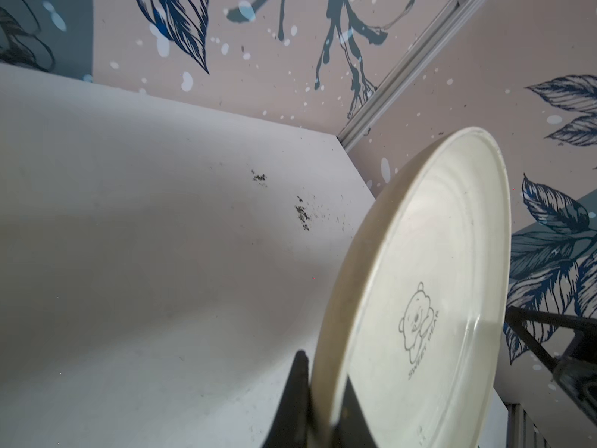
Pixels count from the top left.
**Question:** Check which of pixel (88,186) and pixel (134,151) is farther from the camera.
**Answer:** pixel (134,151)

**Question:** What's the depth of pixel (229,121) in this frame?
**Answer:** 44.9cm

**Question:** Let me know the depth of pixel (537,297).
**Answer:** 47.3cm

